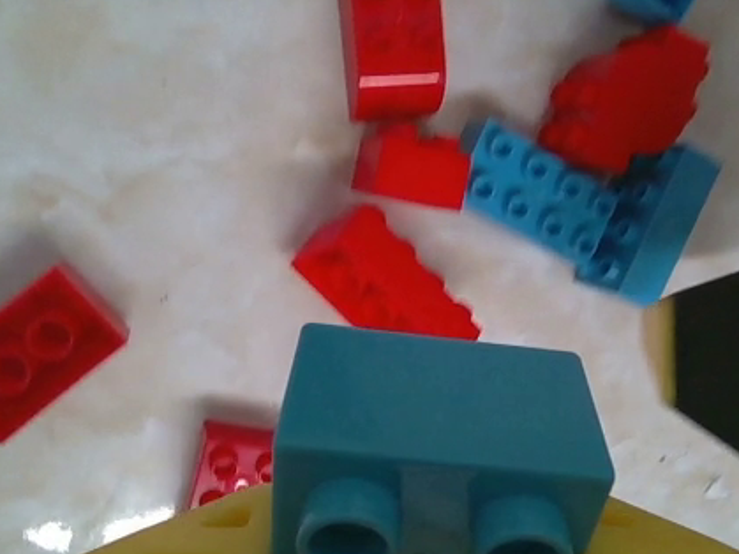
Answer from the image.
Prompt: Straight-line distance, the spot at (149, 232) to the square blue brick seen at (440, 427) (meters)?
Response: 0.192

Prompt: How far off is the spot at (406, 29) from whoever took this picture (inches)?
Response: 9.1

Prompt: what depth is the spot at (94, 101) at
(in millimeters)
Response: 228

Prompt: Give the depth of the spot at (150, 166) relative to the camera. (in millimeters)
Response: 236

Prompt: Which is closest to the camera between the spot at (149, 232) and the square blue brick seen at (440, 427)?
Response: square blue brick seen at (440, 427)

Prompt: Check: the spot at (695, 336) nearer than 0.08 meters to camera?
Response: No

